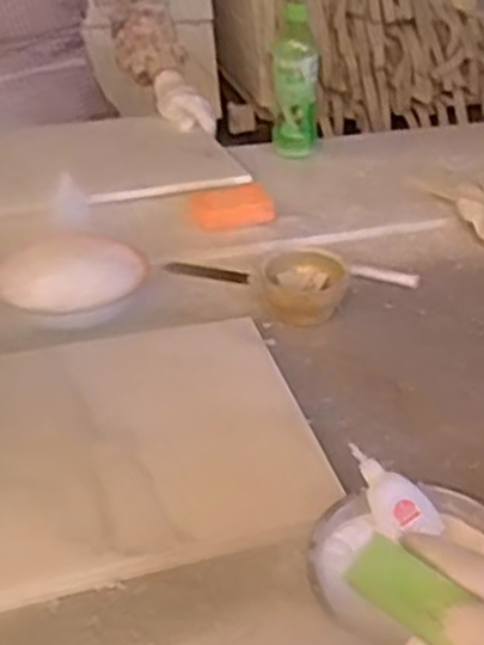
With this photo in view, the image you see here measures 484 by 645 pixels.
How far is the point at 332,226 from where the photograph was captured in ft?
3.686

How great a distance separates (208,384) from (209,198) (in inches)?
15.58

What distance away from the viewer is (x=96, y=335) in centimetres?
86.7

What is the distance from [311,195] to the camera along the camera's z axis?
1193 millimetres

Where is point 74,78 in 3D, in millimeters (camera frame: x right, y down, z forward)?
(-251, -370, 1420)

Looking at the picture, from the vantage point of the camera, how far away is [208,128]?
4.376 feet

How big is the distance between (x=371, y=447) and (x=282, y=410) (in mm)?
90

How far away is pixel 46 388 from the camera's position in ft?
2.642

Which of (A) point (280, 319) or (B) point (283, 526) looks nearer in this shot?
(B) point (283, 526)

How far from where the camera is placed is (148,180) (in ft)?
4.098

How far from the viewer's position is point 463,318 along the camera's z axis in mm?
953

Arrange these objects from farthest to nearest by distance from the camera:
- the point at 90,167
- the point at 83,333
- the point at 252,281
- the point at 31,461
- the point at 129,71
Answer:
the point at 129,71
the point at 90,167
the point at 252,281
the point at 83,333
the point at 31,461

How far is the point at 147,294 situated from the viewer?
91.4 cm

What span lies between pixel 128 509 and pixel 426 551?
0.363 meters

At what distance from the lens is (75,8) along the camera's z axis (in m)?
1.370

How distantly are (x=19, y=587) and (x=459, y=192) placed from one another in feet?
2.584

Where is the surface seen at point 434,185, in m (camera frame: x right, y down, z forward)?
(0.268, -0.189, 1.192)

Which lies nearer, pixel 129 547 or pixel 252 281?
pixel 129 547

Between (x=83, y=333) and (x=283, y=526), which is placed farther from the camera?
(x=83, y=333)

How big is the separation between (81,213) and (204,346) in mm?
279

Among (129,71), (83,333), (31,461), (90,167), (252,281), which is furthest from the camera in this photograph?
(129,71)

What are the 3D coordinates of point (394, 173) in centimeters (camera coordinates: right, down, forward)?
(22.1, -21.2, 124.1)

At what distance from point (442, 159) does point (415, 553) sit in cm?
97.4
